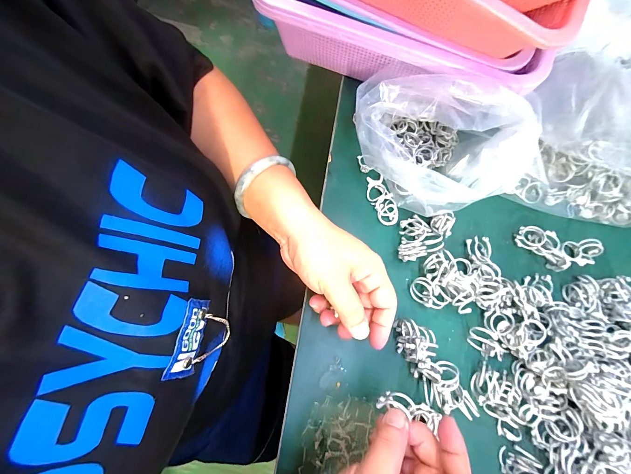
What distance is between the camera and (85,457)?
145 millimetres

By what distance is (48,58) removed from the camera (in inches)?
5.28

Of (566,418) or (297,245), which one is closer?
(297,245)

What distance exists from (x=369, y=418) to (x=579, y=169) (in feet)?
1.17

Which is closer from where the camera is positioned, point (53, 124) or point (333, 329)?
point (53, 124)

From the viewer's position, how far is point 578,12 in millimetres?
250

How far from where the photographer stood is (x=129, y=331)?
0.17m

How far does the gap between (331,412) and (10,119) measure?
0.30m

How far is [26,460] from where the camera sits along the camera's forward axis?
12.9 cm

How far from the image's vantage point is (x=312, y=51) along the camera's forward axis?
0.31 metres

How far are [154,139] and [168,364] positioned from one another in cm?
14.3

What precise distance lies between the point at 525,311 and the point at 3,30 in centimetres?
40.6

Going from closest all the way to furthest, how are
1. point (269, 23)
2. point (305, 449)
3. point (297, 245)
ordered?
point (297, 245)
point (305, 449)
point (269, 23)

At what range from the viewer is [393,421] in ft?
0.68

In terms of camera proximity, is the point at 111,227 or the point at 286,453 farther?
the point at 286,453

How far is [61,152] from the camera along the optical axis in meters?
0.14

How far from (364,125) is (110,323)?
259 mm

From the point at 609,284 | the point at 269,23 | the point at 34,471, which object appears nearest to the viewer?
the point at 34,471

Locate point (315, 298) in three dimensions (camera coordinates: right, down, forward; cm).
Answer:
(0.0, 5.5, 25.5)

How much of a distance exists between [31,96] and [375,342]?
26.1 centimetres

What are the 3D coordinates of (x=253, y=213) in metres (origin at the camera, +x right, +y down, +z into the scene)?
(-0.058, -0.022, 0.266)

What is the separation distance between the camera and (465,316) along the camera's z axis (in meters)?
0.30

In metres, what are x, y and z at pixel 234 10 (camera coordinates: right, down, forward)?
(-0.344, -0.959, 1.201)
